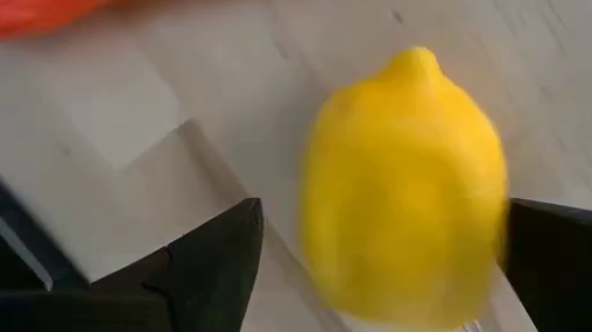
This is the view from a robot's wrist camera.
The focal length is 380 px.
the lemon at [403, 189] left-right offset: Right: 5 mm
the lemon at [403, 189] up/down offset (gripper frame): Up: 13 mm
